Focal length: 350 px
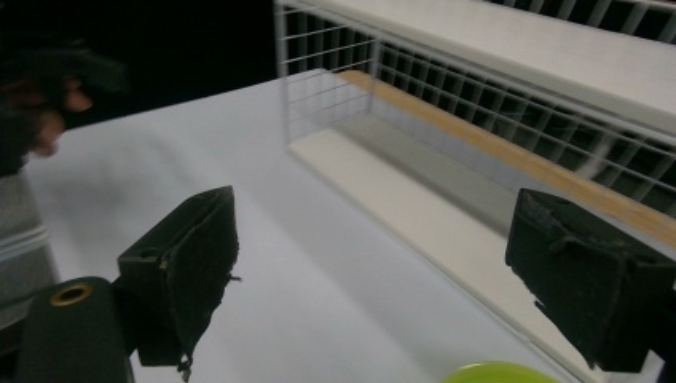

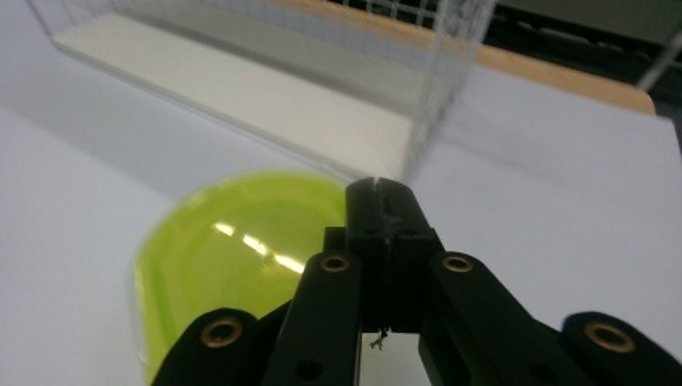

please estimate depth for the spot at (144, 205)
9.6 inches.
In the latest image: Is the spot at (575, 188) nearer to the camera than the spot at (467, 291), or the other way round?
The spot at (467, 291).
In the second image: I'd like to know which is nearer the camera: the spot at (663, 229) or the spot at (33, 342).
The spot at (33, 342).
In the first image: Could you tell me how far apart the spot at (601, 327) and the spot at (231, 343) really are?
10.2 inches.
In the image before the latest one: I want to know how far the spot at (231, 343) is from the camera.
10.5 inches.
